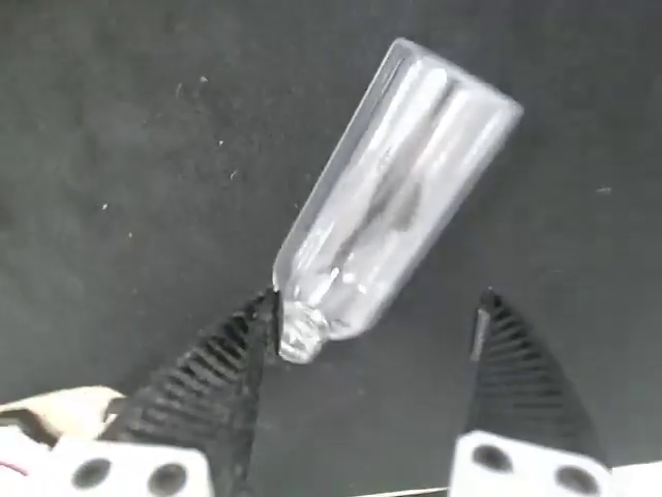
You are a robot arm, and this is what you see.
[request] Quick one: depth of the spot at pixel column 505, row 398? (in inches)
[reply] 3.6
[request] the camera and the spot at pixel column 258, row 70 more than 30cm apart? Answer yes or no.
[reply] No.
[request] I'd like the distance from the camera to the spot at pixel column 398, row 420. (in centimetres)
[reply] 22.1
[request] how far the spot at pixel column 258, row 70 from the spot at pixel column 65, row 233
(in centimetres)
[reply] 9.6
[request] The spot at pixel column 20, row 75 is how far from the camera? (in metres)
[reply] 0.153
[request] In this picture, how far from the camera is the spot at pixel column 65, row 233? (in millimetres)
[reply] 179
